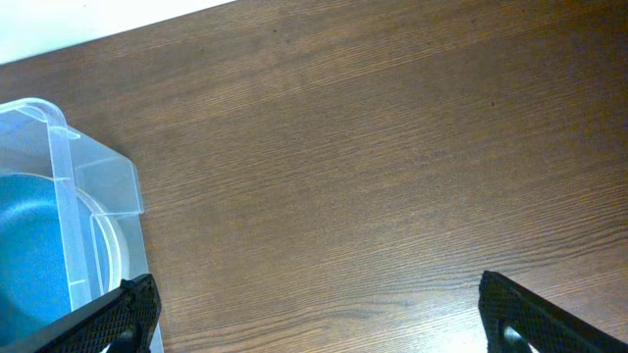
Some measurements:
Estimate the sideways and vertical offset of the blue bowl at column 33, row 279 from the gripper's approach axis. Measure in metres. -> 0.299 metres to the left, 0.172 metres down.
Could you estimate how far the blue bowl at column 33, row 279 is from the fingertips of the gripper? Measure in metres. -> 0.393 metres.
